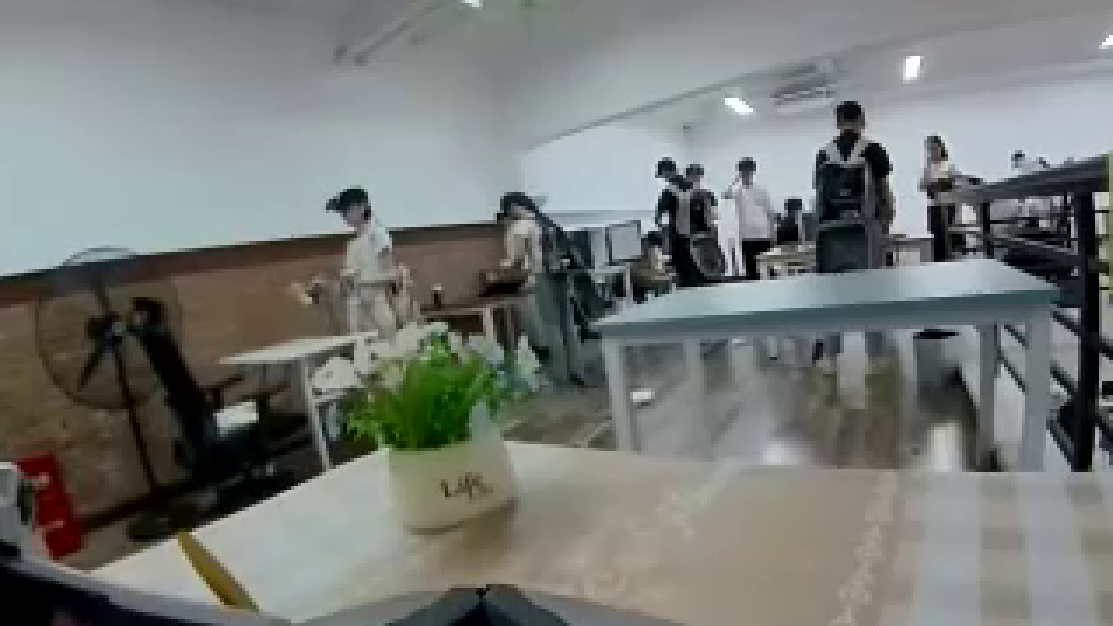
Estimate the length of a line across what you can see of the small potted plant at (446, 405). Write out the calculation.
Actual size ≈ 17.8 cm
Opposite edges: (402, 333), (505, 503)
Apparent size = √((505 - 402)² + (503 - 333)²) = 199 px
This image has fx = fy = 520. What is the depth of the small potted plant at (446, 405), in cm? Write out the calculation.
Distance = focal length · actual size / apparent size = 520 · 17.8 / 199 = 46.5 cm
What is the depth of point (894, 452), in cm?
158.2
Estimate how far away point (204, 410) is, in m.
1.855
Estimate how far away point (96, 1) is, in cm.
208.2
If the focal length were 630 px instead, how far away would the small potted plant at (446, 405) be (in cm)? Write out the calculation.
Distance = focal length · actual size / apparent size = 630 · 17.8 / 199 = 56.4 cm
